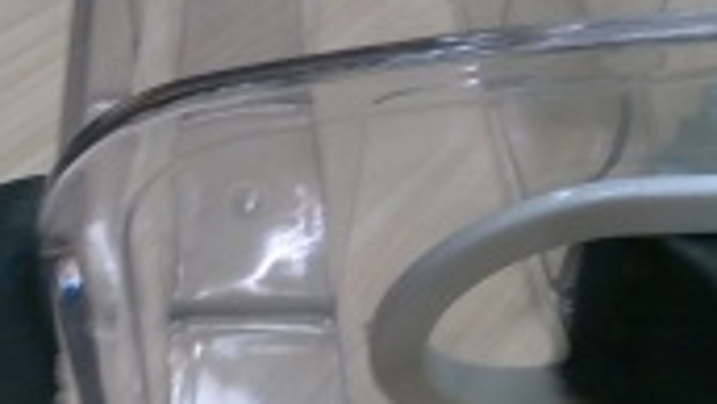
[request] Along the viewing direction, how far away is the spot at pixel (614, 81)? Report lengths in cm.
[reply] 8.8 cm.
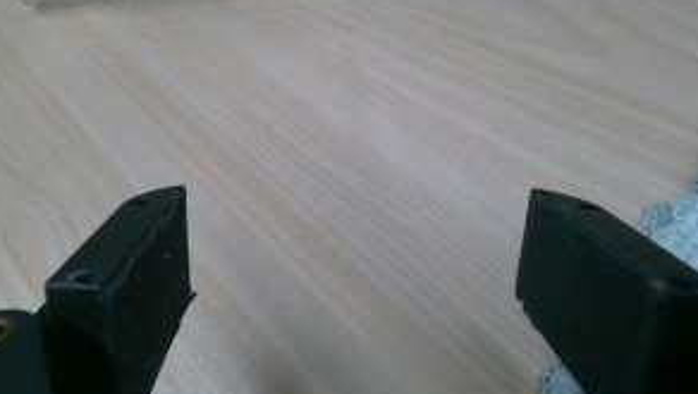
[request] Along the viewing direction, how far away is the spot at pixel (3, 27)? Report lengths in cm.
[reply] 21.1 cm.
